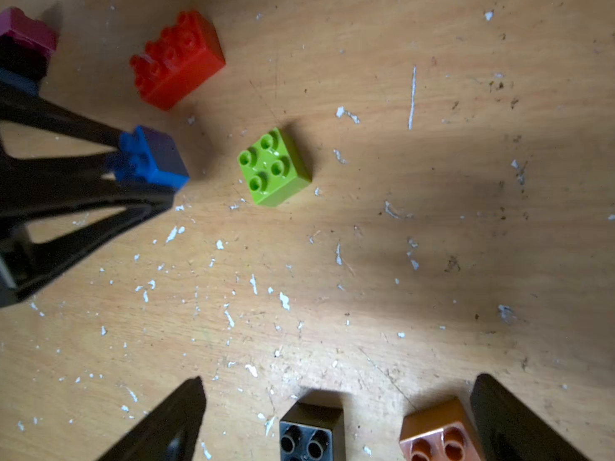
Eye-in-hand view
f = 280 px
### Would you say the black brick @ <311, 444> lies more than 80 mm from where the camera is? Answer in JSON.
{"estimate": true}

### Depth to pixel <137, 272>, please. Answer in millimeters. A rough figure will do. Answer in JSON.
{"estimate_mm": 237}

### Would you say pixel <530, 32> sits under 210 mm away from the camera? Answer in JSON.
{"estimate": true}

### Camera-to-pixel <579, 113> range, in millimeters? A rough figure will do. Answer in JSON.
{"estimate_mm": 119}

### depth of pixel <151, 71>
Answer in millimeters. A rough figure will do. Answer in JSON.
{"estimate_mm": 206}

### Depth check: is pixel <278, 457> in front of pixel <505, 96> from the camera's point of view? Answer in JSON.
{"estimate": false}

